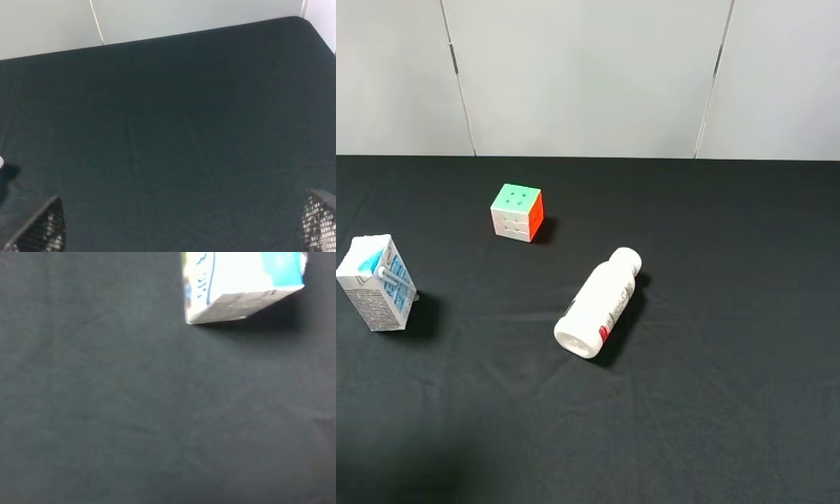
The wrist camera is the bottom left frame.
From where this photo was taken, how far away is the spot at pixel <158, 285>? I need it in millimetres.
Depth: 360 millimetres.
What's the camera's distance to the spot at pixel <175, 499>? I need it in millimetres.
Maybe 357 millimetres.
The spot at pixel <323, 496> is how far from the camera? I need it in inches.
14.4 inches or so.
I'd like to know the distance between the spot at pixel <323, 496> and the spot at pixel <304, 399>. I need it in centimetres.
That's roughly 6.7 centimetres.
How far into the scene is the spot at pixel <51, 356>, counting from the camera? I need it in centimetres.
Estimated at 35.1 centimetres.
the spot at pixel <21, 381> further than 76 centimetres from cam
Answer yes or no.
no
